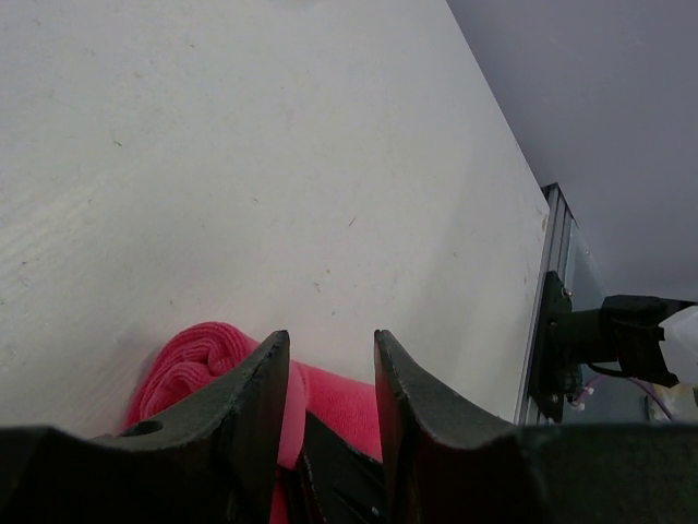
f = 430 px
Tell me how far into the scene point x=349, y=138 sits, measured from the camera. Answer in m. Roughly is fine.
0.33 metres or so.
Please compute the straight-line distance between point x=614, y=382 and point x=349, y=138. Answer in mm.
Around 645 millimetres, point to point.
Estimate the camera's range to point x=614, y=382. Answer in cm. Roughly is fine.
It's 70 centimetres away.
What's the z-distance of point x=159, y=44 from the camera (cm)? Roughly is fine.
I'd estimate 22 centimetres.
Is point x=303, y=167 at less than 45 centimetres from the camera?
yes
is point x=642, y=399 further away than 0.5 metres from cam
yes
